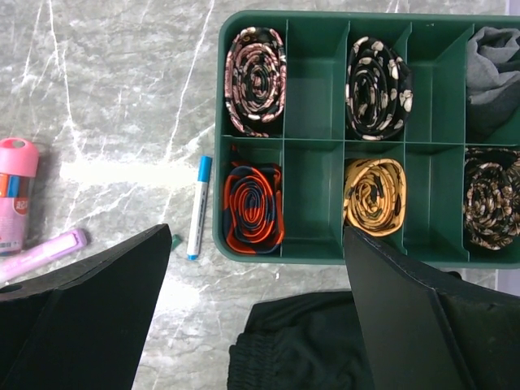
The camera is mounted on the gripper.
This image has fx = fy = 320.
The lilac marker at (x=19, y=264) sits 37.5 cm from the gripper's fingertips.
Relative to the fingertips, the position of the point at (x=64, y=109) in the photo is higher.
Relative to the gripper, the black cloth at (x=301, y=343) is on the right.
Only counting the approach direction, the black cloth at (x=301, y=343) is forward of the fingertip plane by 1.4 cm.
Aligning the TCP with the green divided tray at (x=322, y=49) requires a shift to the right.
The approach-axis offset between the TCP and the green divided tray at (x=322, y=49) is 27.1 cm.
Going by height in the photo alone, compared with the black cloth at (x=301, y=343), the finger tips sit higher.
